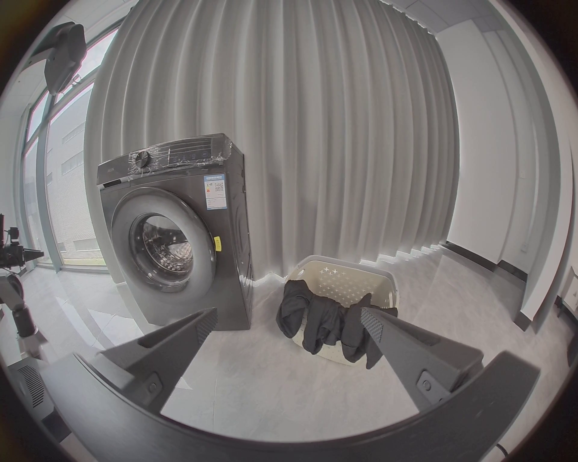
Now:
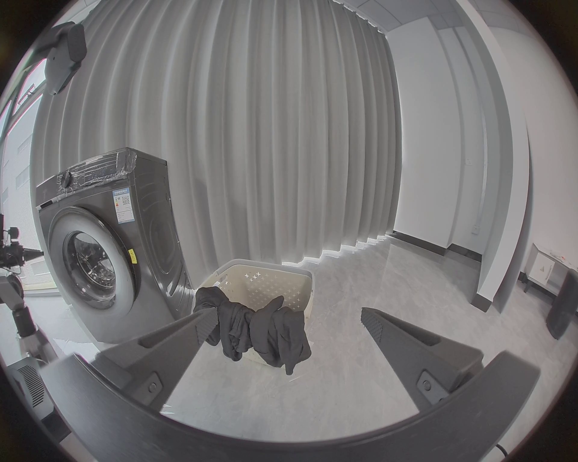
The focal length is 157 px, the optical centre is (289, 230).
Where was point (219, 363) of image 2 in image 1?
[283, 355]
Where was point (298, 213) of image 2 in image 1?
[363, 215]
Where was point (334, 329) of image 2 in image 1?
hidden
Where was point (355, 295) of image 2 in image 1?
[412, 302]
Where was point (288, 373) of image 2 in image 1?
[368, 367]
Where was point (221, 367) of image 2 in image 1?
[286, 359]
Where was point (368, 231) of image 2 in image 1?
[424, 240]
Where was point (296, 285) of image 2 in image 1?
[372, 285]
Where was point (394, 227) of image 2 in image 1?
[447, 238]
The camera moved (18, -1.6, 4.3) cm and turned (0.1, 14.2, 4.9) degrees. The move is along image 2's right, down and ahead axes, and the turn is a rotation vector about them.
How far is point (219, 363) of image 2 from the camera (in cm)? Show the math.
Match in image 1: (283, 355)
Lens distortion: too large to triangulate
Depth: about 50.1 cm
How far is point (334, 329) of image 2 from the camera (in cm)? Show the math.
Match in image 1: hidden, so can't triangulate
Depth: about 68.1 cm
